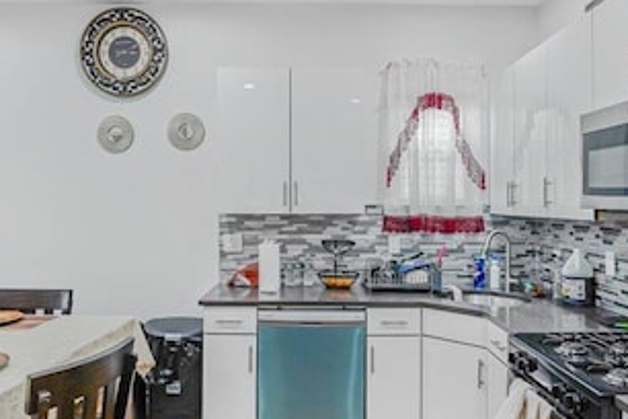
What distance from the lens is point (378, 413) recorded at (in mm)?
3401

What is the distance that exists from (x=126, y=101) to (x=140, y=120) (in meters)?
0.16

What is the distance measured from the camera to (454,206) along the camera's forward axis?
149 inches

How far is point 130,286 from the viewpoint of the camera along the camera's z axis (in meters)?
4.09

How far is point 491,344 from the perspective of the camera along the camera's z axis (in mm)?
2969

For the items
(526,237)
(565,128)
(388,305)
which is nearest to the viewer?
(565,128)

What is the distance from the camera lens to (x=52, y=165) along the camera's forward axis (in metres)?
4.10

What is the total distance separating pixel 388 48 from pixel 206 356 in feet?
7.55

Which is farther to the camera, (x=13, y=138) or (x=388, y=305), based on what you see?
(x=13, y=138)

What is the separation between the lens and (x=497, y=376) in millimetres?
2868

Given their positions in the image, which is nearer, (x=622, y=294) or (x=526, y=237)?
(x=622, y=294)

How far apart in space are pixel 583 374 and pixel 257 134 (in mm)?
2400

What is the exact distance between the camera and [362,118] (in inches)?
147

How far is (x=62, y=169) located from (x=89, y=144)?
247mm

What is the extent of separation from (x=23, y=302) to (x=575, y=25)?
3.08m

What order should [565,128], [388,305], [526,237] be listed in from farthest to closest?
[526,237] → [388,305] → [565,128]

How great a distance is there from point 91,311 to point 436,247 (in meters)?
2.35

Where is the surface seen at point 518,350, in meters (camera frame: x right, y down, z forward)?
(0.79, 0.55, 2.37)

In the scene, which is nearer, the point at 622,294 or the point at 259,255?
the point at 622,294

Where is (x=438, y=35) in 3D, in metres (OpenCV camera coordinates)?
(0.83, -1.16, 4.09)

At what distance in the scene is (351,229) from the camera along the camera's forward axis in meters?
4.05

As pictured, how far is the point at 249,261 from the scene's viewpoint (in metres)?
4.07

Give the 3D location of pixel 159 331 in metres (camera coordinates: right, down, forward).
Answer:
(-0.95, 0.75, 3.72)
